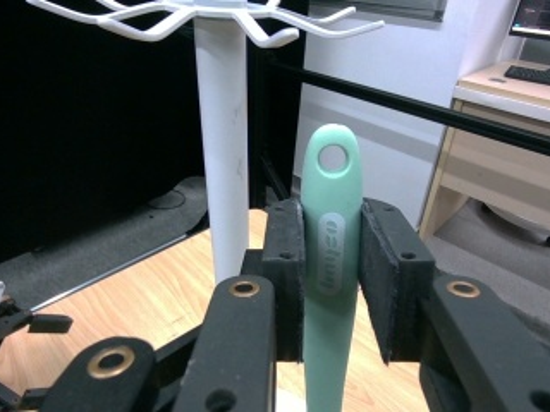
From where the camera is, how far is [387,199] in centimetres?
161.7

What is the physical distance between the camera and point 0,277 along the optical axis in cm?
142.3

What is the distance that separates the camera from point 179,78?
60.05 inches

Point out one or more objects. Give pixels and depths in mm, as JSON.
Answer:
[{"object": "spatula handle", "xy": [332, 232], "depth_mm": 101}]

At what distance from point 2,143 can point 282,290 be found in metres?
1.40

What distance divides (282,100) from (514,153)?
0.96 metres

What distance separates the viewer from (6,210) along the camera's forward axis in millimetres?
1282

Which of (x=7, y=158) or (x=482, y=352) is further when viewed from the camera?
(x=7, y=158)

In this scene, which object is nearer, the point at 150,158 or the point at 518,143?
the point at 518,143

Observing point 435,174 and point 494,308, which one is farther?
point 435,174

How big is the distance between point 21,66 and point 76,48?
16.4 cm

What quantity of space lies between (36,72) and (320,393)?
1.35 metres

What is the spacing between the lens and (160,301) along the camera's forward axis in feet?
1.86

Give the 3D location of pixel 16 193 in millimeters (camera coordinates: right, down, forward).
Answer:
(-850, -43, 1281)

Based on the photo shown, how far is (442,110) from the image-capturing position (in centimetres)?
102.0

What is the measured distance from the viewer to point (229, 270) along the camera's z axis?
0.19 metres

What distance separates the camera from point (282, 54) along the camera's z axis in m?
1.58

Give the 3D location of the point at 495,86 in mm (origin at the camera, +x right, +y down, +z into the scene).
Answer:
(722, -390, 1168)
